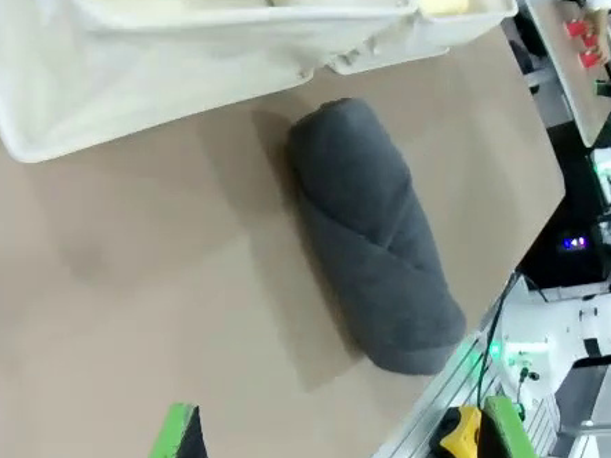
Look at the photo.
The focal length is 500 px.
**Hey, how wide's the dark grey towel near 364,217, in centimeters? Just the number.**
9

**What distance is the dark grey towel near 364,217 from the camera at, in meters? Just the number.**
0.36

